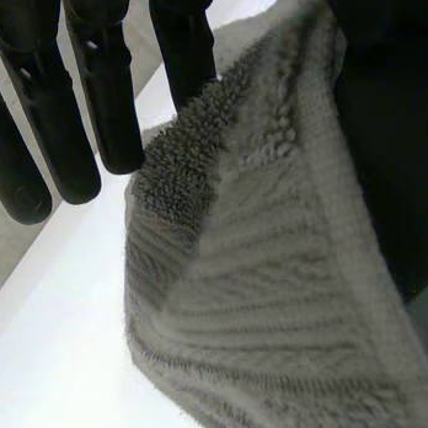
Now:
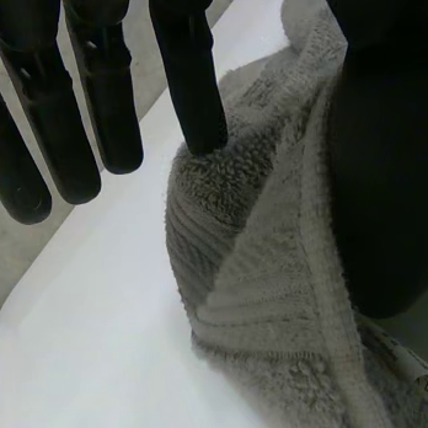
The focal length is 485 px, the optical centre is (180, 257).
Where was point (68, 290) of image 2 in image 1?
[2, 362]
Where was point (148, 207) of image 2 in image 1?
[78, 274]
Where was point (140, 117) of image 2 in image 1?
hidden
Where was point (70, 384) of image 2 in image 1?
out of view
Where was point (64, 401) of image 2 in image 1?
out of view
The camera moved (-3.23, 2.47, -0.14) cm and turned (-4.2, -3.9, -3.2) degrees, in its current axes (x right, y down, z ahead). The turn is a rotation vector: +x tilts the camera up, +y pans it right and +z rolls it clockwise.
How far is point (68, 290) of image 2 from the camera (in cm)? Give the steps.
Match in image 1: (2, 362)
Lens distortion: small
Without the rotation = (2, 362) rotated by (4.2, 3.9, 3.2) degrees = (36, 315)
Parallax in x = 36 - 68 = -32 px
Pixels from centre = 36 - 180 = -144 px
Depth = (focal length * move right - pixels from centre * move ahead) / parallax = (485 * (-3.23) - (-144) * (-0.14)) / (-32) = (-1566.55 - 20.16) / (-32) = -1586.71 / (-32) = 49.6 cm
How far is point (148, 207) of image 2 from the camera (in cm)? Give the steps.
Match in image 1: (78, 274)
Lens distortion: small
Without the rotation = (78, 274) rotated by (4.2, 3.9, 3.2) degrees = (112, 234)
Parallax in x = 112 - 148 = -36 px
Pixels from centre = 112 - 180 = -68 px
Depth = (focal length * move right - pixels from centre * move ahead) / parallax = (485 * (-3.23) - (-68) * (-0.14)) / (-36) = (-1566.55 - 9.52) / (-36) = -1576.07 / (-36) = 43.8 cm
